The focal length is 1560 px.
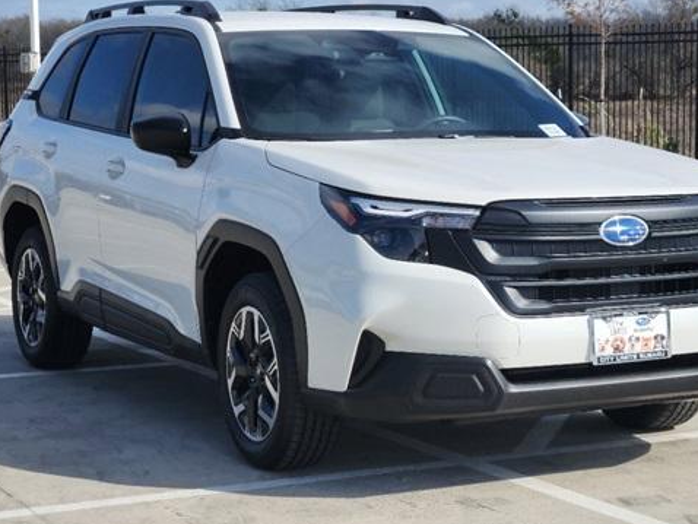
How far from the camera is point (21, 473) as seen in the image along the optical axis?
6.51 m

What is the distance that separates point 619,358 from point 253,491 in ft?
4.95

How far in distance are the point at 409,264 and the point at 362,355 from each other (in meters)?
0.37

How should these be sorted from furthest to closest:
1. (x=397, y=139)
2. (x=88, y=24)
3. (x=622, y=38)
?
(x=622, y=38)
(x=88, y=24)
(x=397, y=139)

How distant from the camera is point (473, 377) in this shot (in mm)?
5594

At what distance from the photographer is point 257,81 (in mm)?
6897

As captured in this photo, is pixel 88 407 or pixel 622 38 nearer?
pixel 88 407

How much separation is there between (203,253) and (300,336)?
88cm

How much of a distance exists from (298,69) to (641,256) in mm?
1958

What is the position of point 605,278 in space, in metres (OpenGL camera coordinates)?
(0.95, -0.06, -5.78)

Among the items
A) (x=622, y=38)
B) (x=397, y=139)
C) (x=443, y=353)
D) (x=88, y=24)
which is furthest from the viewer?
(x=622, y=38)

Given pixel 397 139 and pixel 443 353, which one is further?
pixel 397 139

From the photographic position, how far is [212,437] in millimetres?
7106

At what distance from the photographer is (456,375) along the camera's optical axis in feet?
18.4

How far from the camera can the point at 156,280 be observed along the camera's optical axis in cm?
715

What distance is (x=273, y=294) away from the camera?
6121 millimetres

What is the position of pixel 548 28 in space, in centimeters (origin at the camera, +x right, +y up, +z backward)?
(342, 400, -2670)

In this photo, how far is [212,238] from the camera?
21.3ft

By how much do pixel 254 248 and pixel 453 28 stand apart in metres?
2.21

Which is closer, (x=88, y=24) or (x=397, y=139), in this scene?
(x=397, y=139)

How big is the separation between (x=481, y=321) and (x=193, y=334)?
1712 millimetres

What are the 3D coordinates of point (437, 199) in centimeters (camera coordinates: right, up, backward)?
(32, 23, -564)

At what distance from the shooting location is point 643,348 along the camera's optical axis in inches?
229
